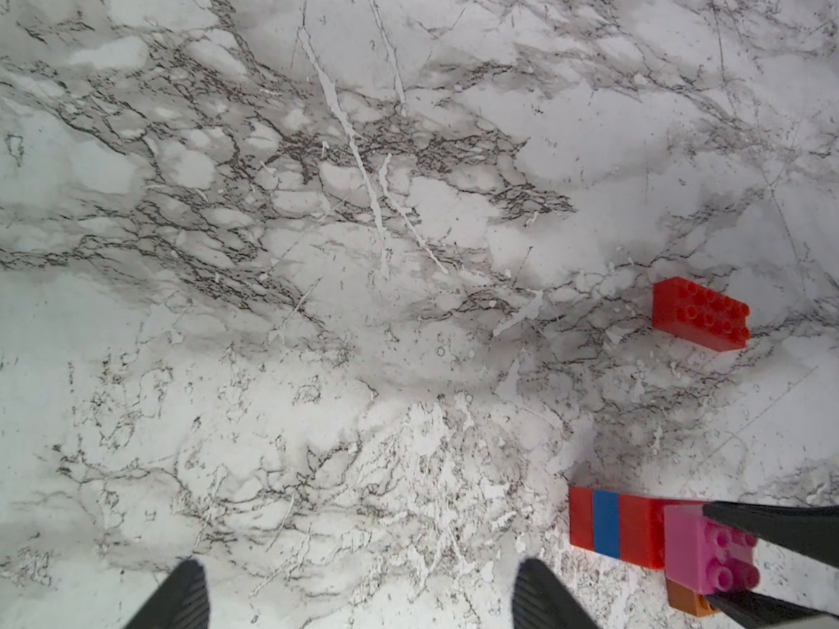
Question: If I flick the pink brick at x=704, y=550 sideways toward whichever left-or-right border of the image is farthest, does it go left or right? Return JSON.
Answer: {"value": "left"}

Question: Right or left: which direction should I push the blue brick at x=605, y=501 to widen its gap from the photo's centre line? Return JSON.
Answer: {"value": "right"}

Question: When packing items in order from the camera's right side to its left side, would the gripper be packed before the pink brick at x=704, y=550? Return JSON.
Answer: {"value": "no"}

